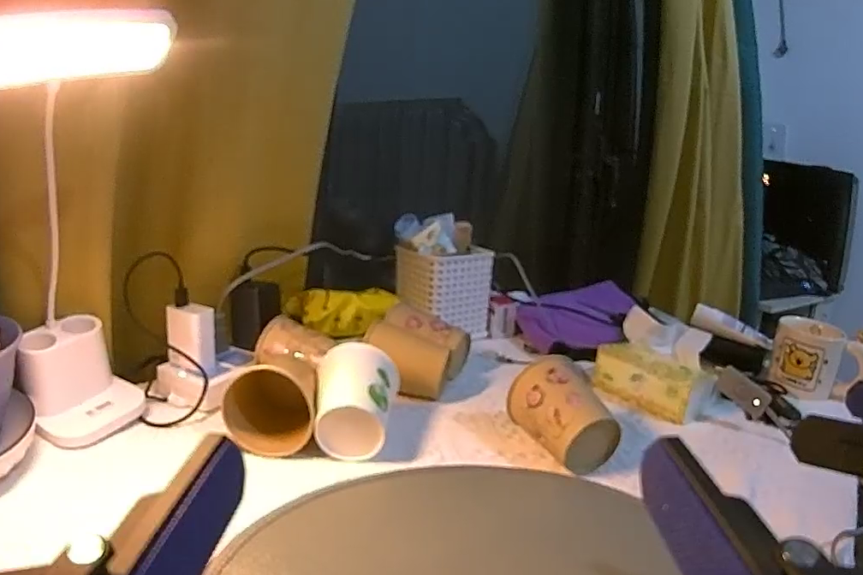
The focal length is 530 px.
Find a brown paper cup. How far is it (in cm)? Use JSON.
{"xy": [553, 401], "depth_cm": 39.3}
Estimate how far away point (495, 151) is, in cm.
113.7
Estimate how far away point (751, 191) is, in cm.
114.0
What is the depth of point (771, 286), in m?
1.35
